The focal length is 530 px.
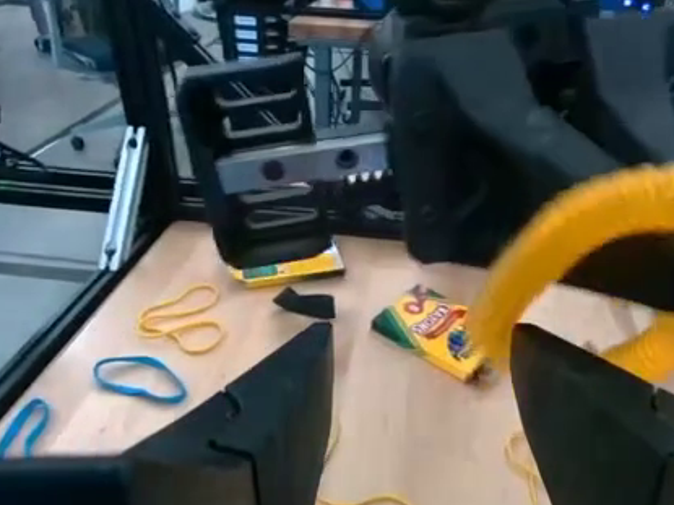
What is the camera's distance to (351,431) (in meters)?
0.37

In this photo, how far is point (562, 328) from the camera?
46.2 centimetres

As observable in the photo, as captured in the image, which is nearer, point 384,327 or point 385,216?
point 384,327

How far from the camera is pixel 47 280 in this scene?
2015 mm

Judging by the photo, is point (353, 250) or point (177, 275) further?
point (353, 250)

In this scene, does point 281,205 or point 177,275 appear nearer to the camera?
point 281,205

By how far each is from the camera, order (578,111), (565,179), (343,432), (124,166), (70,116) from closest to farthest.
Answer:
(565,179) < (578,111) < (343,432) < (124,166) < (70,116)

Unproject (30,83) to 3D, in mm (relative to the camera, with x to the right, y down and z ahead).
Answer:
(-2187, -1208, 3959)

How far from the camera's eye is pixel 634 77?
4.61 inches

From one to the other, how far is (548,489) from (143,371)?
38.9 centimetres

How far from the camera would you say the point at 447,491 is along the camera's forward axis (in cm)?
33.1

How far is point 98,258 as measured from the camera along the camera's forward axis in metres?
0.55

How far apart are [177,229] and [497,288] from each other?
556 mm

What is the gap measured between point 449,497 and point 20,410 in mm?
307

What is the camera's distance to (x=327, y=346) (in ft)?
0.30

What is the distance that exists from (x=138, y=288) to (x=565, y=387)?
19.25 inches

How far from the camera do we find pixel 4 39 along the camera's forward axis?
4969mm

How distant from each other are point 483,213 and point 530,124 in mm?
30

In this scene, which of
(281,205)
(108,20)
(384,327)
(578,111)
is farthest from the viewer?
(108,20)

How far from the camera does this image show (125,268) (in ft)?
1.79

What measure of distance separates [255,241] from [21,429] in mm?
314

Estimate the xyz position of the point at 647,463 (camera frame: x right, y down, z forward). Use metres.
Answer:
(0.037, 0.025, 0.060)

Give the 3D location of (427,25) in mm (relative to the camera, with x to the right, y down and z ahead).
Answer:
(27, -66, 153)
